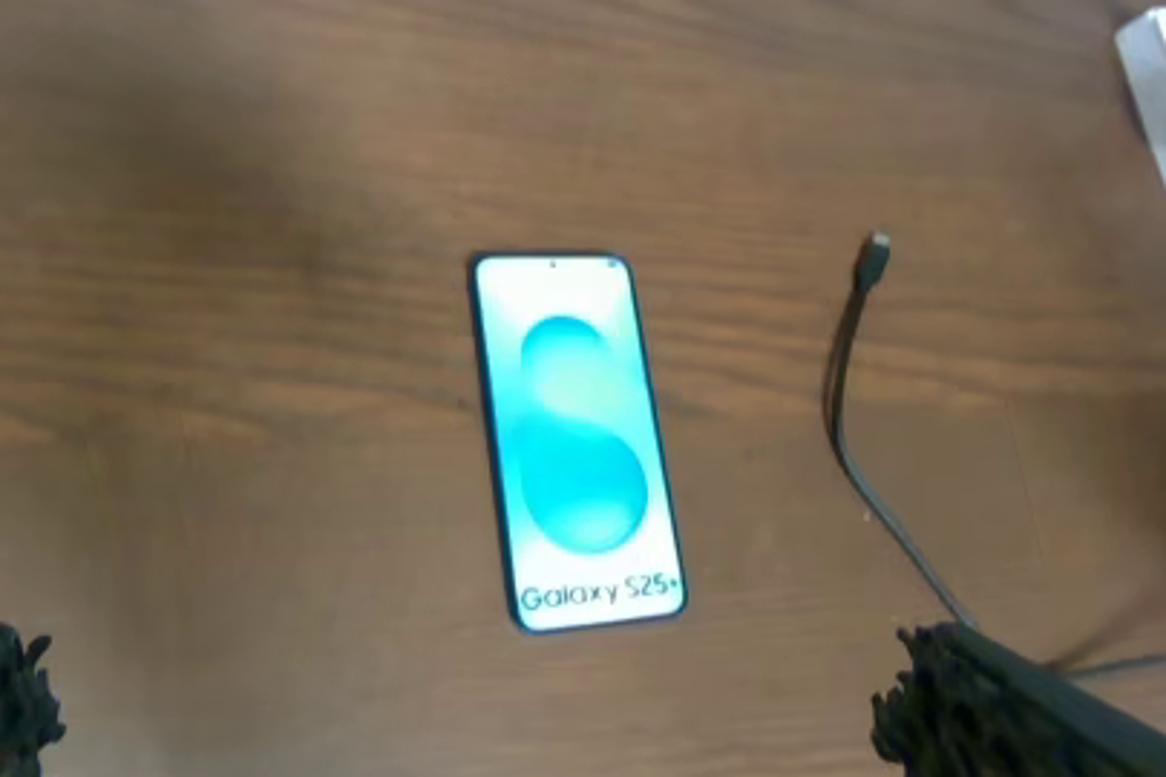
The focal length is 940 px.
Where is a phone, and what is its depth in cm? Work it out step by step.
Position in the image: (571, 395)
Edge pixels: (551, 253), (601, 621)
Size in pixels = sqrt((601 - 551)**2 + (621 - 253)**2) = 371 px
True size ~ 15.5 cm
Depth = focal length * true size / size in pixels = 940 * 15.5 / 371 = 39.3 cm
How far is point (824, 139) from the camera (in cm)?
49.5
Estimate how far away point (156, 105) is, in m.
0.389
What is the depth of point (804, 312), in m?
0.454
